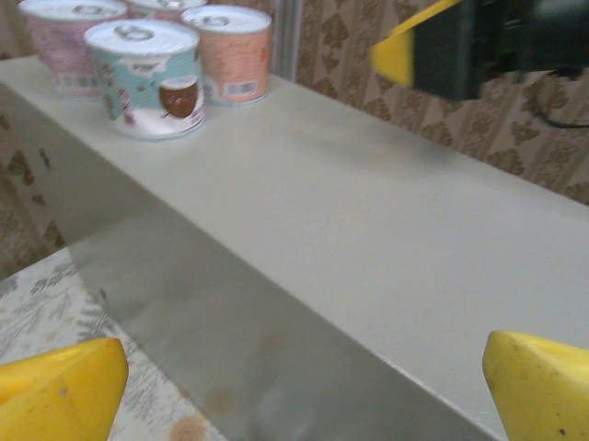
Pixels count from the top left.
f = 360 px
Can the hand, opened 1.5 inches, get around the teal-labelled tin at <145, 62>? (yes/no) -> no
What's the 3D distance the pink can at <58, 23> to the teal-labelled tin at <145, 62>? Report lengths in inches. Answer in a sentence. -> Measured in 3D, the distance from the pink can at <58, 23> to the teal-labelled tin at <145, 62> is 3.7 inches.
